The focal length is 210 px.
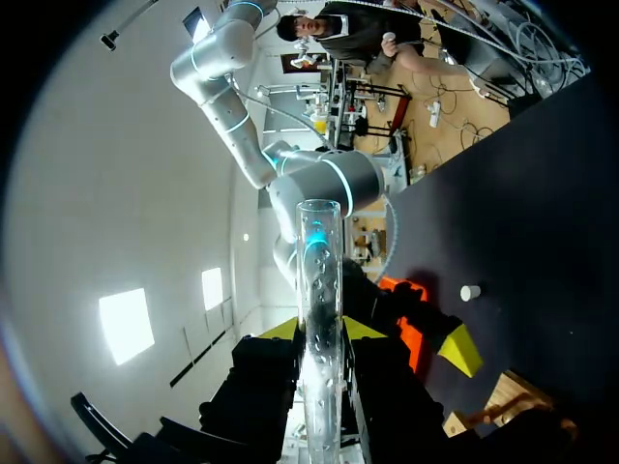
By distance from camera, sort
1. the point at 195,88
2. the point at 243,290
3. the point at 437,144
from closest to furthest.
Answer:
the point at 195,88, the point at 437,144, the point at 243,290

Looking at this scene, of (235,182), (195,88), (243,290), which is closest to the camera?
(195,88)

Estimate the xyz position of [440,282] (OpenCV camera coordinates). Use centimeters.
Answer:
(22.7, 7.6, 33.3)

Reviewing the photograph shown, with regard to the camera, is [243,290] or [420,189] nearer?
[420,189]

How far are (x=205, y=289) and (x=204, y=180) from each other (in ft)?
5.389

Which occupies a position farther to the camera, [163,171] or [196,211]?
[196,211]

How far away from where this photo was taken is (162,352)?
1474 mm

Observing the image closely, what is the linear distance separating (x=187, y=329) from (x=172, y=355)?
46.3 cm

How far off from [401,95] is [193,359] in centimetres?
402.8

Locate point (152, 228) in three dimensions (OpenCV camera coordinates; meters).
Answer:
(-1.726, -0.140, 1.598)

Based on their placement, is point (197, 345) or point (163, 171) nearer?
point (163, 171)

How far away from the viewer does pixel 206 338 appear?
8.193 feet

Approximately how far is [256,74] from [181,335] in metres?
5.857

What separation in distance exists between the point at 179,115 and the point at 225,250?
8.136 feet

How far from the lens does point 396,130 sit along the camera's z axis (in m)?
1.936

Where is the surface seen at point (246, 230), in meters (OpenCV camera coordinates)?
(-1.647, -0.260, 4.402)

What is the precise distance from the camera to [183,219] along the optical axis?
2176 millimetres

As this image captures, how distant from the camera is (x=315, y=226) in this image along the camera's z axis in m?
0.099

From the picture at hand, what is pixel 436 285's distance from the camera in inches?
13.61

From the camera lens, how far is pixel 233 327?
354.9 cm

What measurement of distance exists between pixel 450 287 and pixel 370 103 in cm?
387.6

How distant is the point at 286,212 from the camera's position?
10.51 inches

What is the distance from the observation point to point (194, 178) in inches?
93.54
